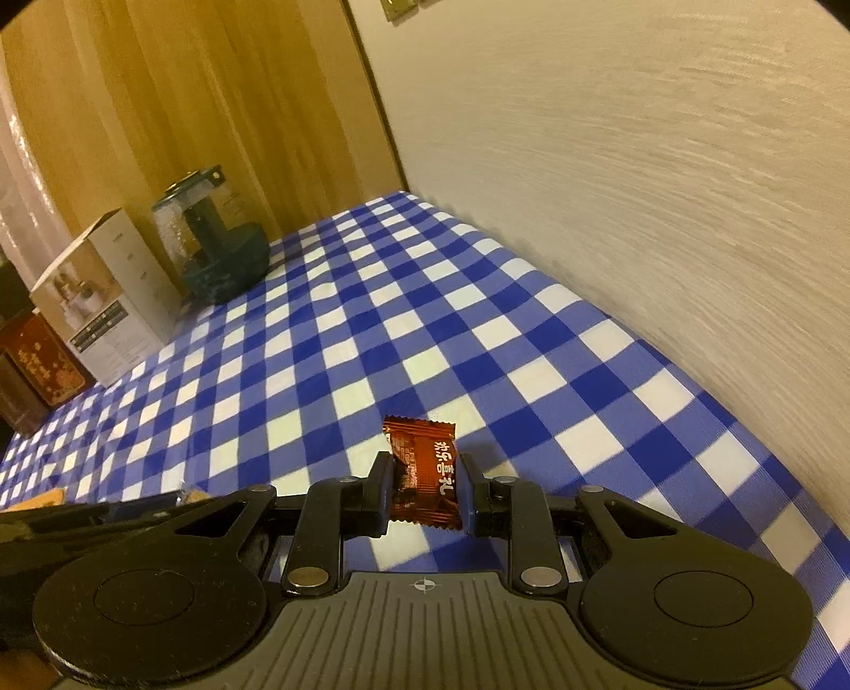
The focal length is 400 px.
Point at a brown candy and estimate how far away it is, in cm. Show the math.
Position in the image: (423, 446)
Edge pixels: (418, 419), (425, 524)
Apparent size = sqrt((425 - 418)**2 + (524 - 419)**2) = 105 px
True size ~ 3.9 cm
Distance = focal length * true size / apparent size = 400 * 3.9 / 105 = 14.9 cm
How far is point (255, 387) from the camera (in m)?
0.31
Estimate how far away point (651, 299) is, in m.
0.21
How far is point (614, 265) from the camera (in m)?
0.23
